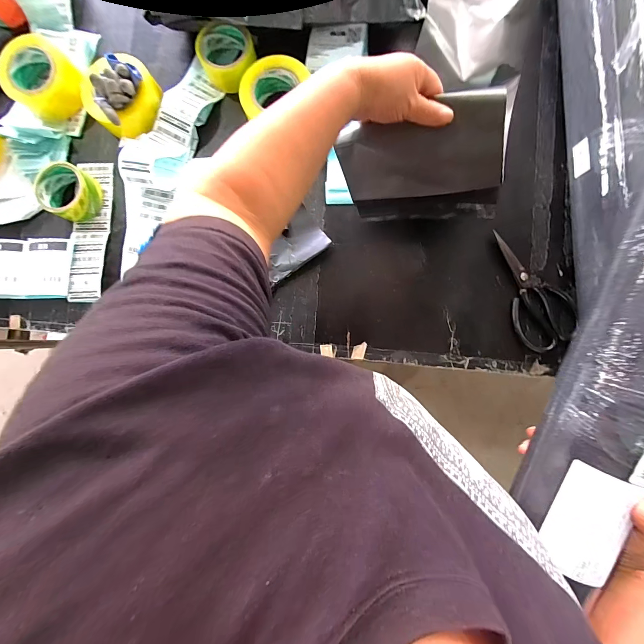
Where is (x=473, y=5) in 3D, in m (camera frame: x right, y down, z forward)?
(0.270, -0.562, 0.509)

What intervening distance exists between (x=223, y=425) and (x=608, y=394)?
1.050ft

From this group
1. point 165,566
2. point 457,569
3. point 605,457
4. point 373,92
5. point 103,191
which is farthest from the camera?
point 103,191

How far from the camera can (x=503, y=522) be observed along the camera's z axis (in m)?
0.23

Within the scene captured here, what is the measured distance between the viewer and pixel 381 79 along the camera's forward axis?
11.85 inches

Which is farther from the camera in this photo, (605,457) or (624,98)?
(624,98)

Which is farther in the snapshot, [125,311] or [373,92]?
[373,92]

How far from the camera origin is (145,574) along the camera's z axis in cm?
9.1

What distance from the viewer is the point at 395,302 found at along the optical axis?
20.15 inches

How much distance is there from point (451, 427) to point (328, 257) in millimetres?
1040

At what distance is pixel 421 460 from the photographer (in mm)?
220

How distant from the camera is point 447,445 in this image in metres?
0.25

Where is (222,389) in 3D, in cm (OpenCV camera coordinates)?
(-4.4, 2.9, 13.3)

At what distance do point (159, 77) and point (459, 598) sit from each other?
0.82 meters

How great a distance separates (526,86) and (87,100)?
0.77m

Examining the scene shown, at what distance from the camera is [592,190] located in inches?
17.53

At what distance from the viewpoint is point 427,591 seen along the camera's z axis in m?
0.14

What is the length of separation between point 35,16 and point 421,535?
1006 millimetres

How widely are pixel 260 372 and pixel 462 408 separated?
1258 millimetres

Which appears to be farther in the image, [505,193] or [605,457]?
[505,193]

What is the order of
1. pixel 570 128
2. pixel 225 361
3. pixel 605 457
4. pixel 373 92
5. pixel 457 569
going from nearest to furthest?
pixel 225 361
pixel 457 569
pixel 605 457
pixel 373 92
pixel 570 128

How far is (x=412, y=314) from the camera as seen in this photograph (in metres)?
0.51

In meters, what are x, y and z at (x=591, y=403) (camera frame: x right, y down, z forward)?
(0.243, 0.072, 0.264)
